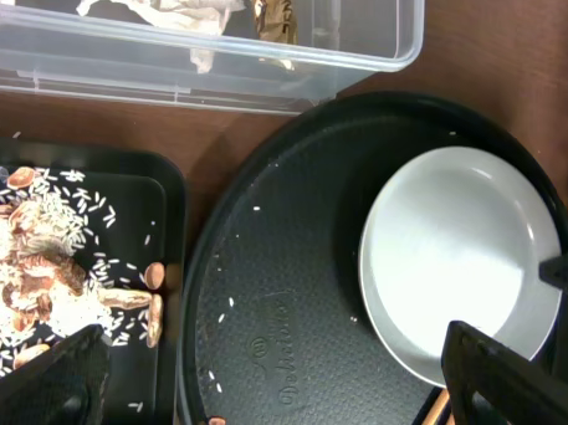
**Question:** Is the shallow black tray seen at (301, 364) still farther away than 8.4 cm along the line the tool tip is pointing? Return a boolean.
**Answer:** true

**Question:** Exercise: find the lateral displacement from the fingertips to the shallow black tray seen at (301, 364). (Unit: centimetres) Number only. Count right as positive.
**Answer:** 1.7

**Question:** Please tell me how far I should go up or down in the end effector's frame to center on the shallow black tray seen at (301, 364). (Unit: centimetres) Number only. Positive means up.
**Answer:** -16.7

